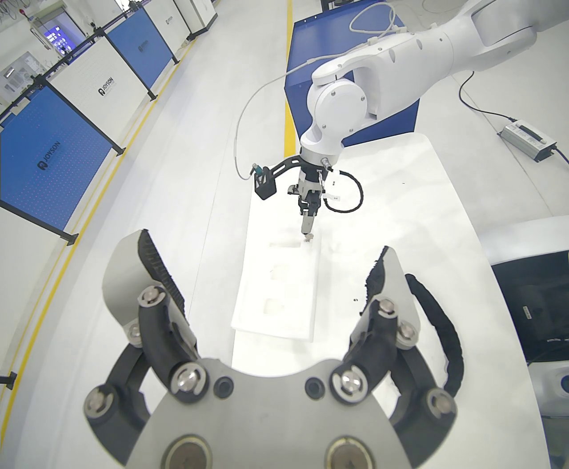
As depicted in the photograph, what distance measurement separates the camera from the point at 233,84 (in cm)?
278.9

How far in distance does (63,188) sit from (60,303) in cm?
134.5

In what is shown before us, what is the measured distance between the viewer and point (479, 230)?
1.005 m

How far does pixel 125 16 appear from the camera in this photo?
9.994 feet

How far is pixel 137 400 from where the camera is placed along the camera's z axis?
0.068m

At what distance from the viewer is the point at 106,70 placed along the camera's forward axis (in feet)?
9.249

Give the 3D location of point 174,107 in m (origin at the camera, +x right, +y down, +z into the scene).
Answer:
(-1.498, -1.985, 3.141)

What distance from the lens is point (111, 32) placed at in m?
2.853

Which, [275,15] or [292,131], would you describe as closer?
[292,131]

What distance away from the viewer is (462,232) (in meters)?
0.482

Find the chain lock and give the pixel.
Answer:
(443,329)

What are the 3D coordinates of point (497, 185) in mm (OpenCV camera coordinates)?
(1218, -288, 1071)

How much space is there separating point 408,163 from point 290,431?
0.754 metres

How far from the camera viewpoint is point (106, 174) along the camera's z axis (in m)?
2.785

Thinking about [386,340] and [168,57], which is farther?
[168,57]

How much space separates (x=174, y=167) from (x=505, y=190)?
2653 millimetres

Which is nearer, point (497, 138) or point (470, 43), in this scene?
point (470, 43)

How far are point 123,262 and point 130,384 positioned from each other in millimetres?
46
